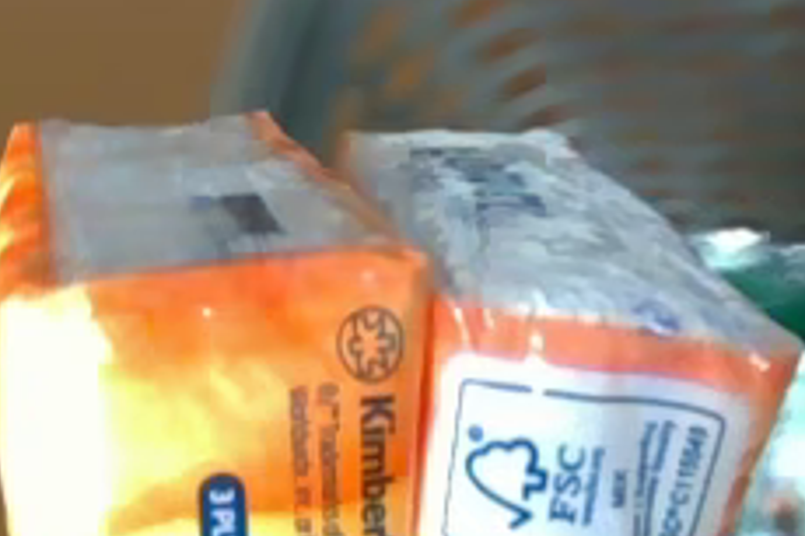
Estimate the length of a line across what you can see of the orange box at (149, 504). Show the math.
True size ≈ 2.3 cm
Endpoints: (8, 504), (411, 504)
Size in the image = 411 - 8 = 403 px
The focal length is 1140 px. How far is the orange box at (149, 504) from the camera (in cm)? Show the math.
Distance = focal length * true size / size in the image = 1140 * 2.3 / 403 = 6.5 cm
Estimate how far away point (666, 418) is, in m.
0.06
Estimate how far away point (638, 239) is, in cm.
7.4
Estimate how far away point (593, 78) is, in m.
0.43
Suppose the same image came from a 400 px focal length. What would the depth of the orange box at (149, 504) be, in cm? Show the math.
Distance = focal length * true size / size in the image = 400 * 2.3 / 403 = 2.3 cm
